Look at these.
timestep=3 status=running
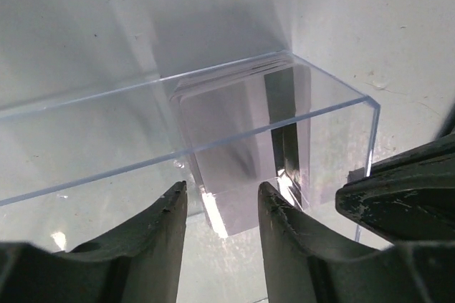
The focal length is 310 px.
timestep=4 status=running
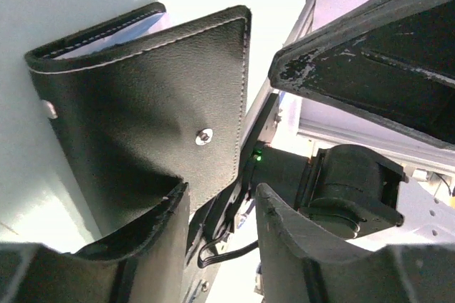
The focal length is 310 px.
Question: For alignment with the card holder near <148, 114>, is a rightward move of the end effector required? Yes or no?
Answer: No

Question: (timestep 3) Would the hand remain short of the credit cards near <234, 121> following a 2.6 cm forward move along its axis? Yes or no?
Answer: No

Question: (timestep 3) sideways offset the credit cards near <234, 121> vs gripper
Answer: Approximately 0.6 cm to the right.

